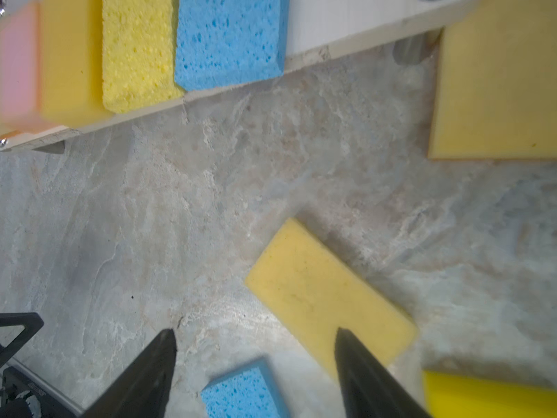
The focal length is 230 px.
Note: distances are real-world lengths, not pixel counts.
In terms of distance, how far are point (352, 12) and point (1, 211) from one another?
622 millimetres

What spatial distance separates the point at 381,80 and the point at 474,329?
0.587 feet

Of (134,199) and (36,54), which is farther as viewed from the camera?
(134,199)

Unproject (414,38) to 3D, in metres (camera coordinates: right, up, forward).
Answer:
(0.091, 0.108, 0.169)

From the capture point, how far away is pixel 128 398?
59 millimetres

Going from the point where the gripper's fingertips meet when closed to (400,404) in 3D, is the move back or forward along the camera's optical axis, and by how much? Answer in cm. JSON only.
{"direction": "back", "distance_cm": 3.3}

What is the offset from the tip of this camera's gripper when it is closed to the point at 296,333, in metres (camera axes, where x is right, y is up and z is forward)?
(0.024, -0.043, 0.096)

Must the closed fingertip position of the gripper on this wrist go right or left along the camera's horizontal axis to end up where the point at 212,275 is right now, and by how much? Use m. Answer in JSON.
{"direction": "left", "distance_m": 0.060}

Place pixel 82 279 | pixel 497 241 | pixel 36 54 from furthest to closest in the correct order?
pixel 82 279 → pixel 36 54 → pixel 497 241

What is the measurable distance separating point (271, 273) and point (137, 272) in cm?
18.4

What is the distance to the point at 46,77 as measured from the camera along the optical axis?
0.619 ft

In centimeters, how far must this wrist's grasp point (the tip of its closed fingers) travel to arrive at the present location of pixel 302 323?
10.5

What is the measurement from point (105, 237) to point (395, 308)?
1.104ft

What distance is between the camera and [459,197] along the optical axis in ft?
0.580

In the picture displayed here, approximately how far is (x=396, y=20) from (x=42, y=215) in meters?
0.501

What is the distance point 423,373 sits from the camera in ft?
0.585

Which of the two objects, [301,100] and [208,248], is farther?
[208,248]

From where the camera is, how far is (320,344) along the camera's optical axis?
0.183 metres

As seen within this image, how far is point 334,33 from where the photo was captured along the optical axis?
0.140 metres

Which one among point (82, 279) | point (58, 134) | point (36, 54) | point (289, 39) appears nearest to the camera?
point (289, 39)

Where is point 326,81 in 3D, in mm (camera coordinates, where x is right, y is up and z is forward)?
(40, 102, 205)

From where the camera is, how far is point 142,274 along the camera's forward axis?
27.0cm

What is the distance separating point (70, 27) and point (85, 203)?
0.212 metres

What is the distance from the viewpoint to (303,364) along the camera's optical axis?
20.8 centimetres

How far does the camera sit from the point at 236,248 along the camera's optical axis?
0.231 metres

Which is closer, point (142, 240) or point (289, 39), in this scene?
point (289, 39)

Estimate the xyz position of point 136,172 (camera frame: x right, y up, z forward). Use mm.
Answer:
(-177, 43, 276)
